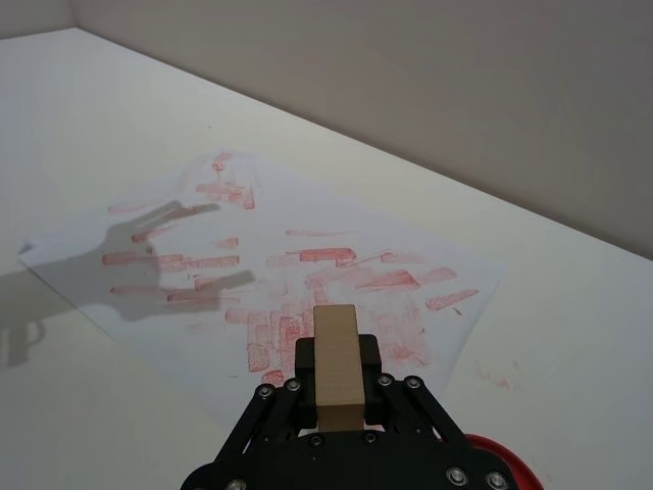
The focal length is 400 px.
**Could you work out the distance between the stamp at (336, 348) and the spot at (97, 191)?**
I'd say 284 millimeters.

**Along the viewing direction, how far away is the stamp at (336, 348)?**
The camera is 151 millimeters from the stamp at (336, 348).

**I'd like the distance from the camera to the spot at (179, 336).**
I'd say 237 millimeters.

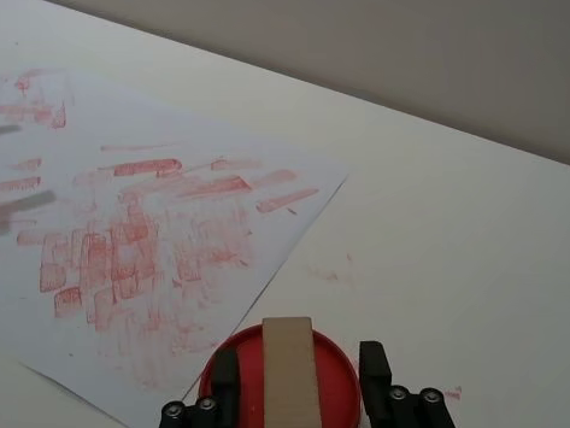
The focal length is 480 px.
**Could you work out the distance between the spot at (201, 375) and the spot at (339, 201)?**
I'd say 142 millimeters.

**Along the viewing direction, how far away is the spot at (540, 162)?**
The camera is 329 millimeters from the spot at (540, 162).

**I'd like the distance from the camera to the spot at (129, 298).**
I'd say 226 millimeters.

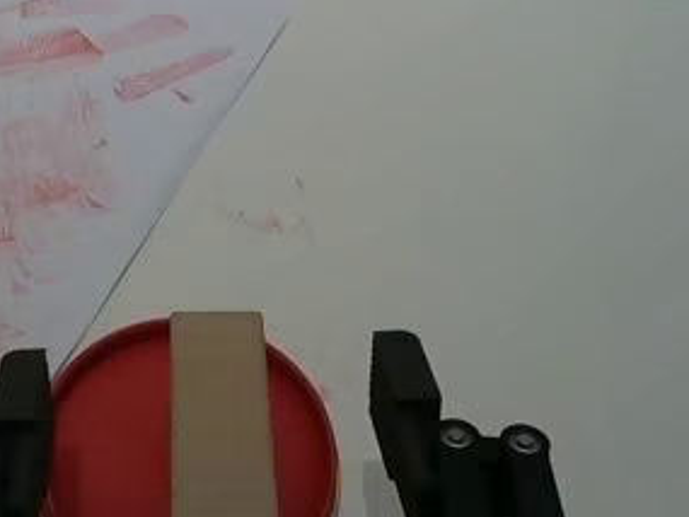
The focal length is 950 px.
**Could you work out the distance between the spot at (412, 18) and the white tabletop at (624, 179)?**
I'd say 87 millimeters.

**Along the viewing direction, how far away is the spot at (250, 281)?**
The camera is 244 millimeters from the spot at (250, 281).

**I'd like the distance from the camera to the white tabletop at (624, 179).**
I'd say 291 millimeters.

